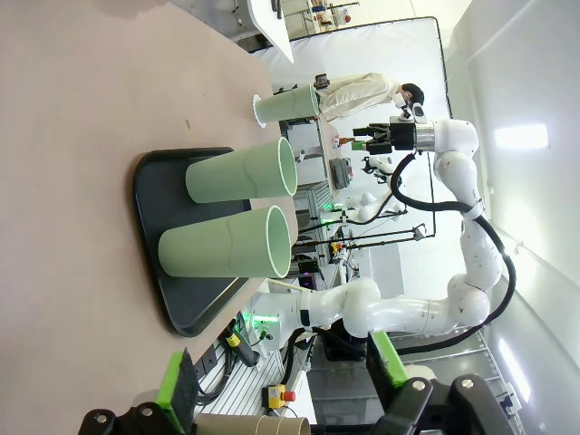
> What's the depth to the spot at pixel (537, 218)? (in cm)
259.3
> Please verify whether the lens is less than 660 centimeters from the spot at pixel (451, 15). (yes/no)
Yes
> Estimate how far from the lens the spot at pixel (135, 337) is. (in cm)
33.8
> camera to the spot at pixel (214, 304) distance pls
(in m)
0.517
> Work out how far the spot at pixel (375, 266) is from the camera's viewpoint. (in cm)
262.5
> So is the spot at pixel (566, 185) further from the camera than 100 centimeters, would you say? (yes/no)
Yes
